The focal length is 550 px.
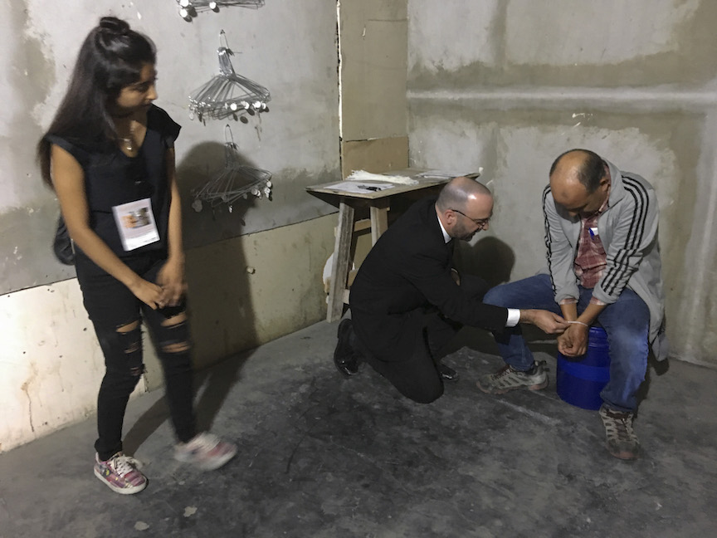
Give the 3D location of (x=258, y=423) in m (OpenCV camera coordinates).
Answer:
(-0.41, 0.63, 2.24)

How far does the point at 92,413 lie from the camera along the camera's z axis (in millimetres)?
2309

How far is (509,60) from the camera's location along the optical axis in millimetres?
2900

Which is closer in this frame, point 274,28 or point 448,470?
point 448,470

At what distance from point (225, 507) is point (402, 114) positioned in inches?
96.2

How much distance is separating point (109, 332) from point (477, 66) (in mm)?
2354

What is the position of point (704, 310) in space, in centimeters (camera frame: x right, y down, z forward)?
(159, 19, 252)

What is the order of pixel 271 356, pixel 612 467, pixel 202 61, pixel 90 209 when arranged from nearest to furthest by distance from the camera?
pixel 90 209 < pixel 612 467 < pixel 202 61 < pixel 271 356

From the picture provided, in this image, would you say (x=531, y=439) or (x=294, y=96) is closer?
(x=531, y=439)

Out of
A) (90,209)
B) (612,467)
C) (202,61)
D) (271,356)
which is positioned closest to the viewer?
(90,209)

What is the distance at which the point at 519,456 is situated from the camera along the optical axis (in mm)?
2006

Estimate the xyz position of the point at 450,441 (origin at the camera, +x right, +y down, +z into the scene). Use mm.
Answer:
(350, 657, 2098)

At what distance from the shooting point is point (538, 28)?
2768mm

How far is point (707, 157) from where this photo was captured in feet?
7.73

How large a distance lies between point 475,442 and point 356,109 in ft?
6.29

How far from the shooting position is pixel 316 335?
3020mm

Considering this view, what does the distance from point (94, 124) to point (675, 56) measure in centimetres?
232

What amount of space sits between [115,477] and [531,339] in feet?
6.71

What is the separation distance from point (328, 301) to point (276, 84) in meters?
1.19

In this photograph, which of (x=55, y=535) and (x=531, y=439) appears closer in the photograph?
(x=55, y=535)

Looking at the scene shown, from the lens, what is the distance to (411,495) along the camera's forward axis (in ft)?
6.00

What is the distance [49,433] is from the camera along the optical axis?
86.5 inches

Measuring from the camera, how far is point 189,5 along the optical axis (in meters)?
2.27
